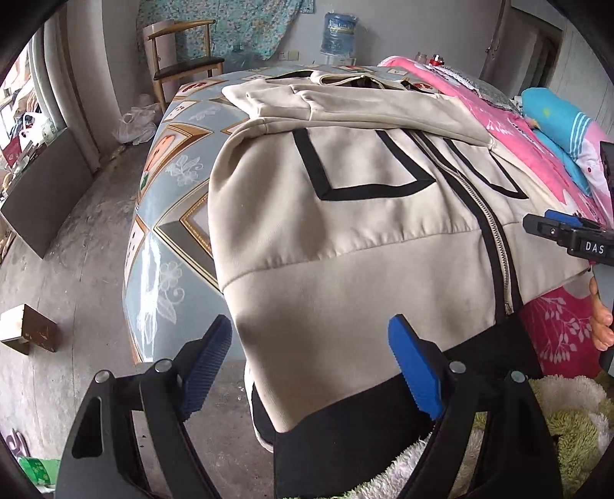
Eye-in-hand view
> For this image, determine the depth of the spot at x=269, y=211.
Depth: 16.7 cm.
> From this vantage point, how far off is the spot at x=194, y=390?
Estimated at 6.8 cm.
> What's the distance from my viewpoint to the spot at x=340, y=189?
Roughly 19.1 cm from the viewpoint.
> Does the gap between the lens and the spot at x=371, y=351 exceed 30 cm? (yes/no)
no
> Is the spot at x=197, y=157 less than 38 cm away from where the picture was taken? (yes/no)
yes
